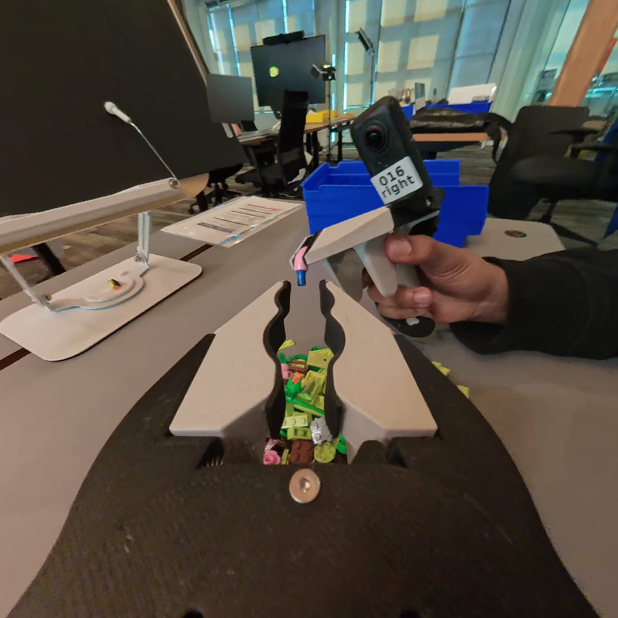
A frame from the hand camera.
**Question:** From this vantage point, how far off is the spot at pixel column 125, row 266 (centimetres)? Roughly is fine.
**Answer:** Around 45 cm.

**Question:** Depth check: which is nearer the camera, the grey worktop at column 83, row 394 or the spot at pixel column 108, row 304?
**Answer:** The grey worktop at column 83, row 394.

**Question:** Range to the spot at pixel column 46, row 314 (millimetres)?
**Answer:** Around 348 mm.

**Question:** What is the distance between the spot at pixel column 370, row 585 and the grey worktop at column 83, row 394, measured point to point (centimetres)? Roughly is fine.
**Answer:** Around 31 cm.

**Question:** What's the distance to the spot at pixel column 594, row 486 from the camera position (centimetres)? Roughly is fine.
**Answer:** Around 17 cm.

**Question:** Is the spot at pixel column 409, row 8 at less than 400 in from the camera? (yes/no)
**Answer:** Yes.

